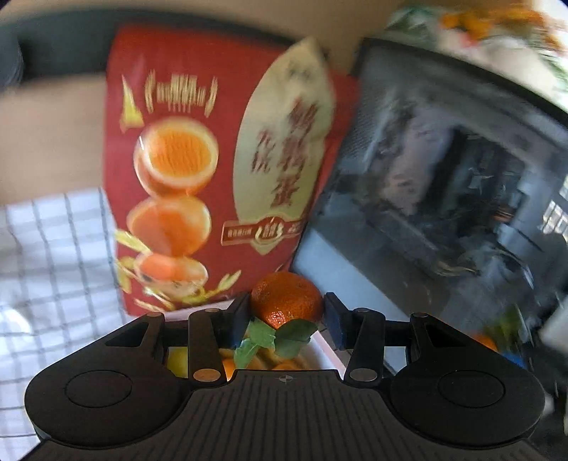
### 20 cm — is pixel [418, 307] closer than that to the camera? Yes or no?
no

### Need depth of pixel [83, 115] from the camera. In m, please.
0.208 m

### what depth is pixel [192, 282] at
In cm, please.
30.1 cm

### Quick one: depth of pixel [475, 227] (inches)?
9.9 in

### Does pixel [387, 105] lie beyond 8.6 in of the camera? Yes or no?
yes

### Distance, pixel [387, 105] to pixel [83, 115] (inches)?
14.3 in

